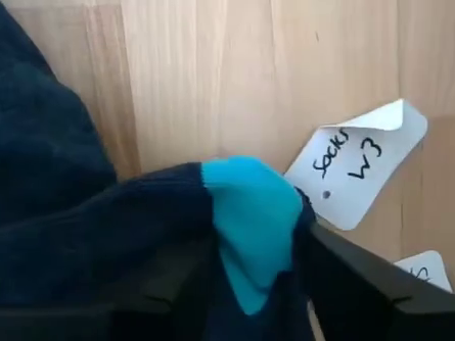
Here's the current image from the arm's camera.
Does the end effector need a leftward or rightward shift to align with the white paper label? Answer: right
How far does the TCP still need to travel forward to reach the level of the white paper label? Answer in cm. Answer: 1.3
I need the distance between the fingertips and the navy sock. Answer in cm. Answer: 1.5
